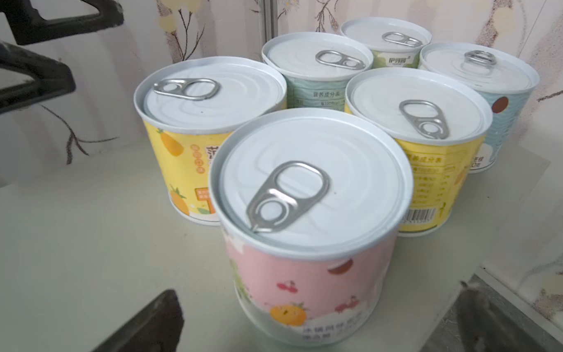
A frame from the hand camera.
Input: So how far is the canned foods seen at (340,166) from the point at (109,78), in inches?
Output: 28.1
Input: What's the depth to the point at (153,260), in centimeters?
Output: 15.5
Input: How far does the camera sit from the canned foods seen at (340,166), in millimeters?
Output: 107
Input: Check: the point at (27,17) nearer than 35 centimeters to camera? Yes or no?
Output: Yes.
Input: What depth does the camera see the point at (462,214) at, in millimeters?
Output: 162
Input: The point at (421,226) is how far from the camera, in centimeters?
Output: 14.7
